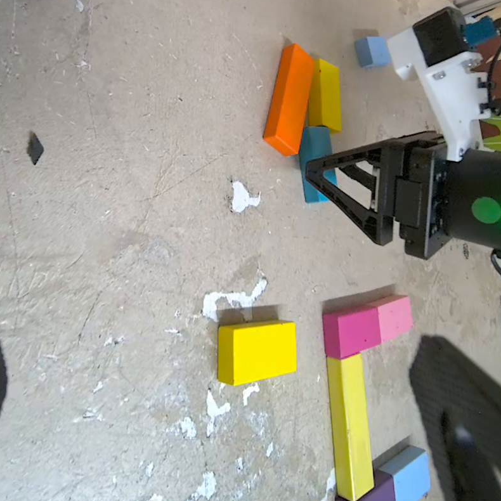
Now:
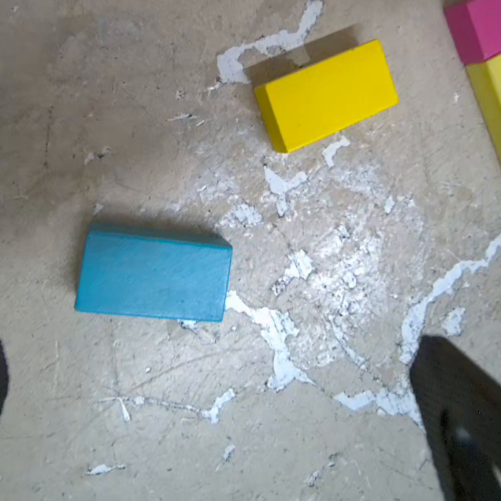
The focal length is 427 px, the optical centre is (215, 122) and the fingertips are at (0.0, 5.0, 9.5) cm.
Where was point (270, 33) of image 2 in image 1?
[236, 291]
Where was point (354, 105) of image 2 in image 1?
[274, 363]
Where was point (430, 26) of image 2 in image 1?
[314, 322]
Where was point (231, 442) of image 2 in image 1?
out of view
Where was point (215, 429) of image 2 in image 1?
out of view
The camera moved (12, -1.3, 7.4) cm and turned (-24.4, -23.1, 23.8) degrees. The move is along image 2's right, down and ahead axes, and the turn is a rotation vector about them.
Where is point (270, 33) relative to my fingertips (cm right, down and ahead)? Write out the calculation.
In image 1: (236, 291)
Lens distortion: small
With the camera's turn undone = (236, 291) rotated by (24.4, 23.1, -23.8) degrees = (447, 51)
Shift in x = 447 − 270 = 177 px
Pixels from centre = 447 − 215 = 232 px
Depth = (focal length × move right − pixels from centre × move ahead) / shift = (427 × 12 − 232 × 7.4) / 177 = (5124 − 1716.8) / 177 = 3407.2 / 177 = 19.2 cm
Right of the camera ≈ 2.5 cm
Down from the camera ≈ -3.8 cm
From the fingertips = (right, down, depth) − fingertips = (2.5, -3.8, 19.2) − (0.0, 5.0, 9.5) = (2.5, -8.8, 9.7) cm
Would closing now pinch that exact spot? no
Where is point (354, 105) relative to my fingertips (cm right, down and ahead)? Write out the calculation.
In image 1: (274, 363)
Lens distortion: small
With the camera's turn undone = (274, 363) rotated by (24.4, 23.1, -23.8) degrees = (513, 103)
Shift in x = 513 − 354 = 159 px
Pixels from centre = 513 − 215 = 298 px
Depth = (focal length × move right − pixels from centre × move ahead) / shift = (427 × 12 − 298 × 7.4) / 159 = (5124 − 2205.2) / 159 = 2918.8 / 159 = 18.4 cm
Right of the camera = (x − centre x) × depth / focal length = (354 − 215) × 18.4 / 427 = 6.0 cm
Down from the camera = (y − centre y) × depth / focal length = (105 − 122) × 18.4 / 427 = -0.7 cm
From the fingertips = (right, down, depth) − fingertips = (6.0, -0.7, 18.4) − (0.0, 5.0, 9.5) = (6.0, -5.7, 8.9) cm
Would closing now pinch that exact spot? no
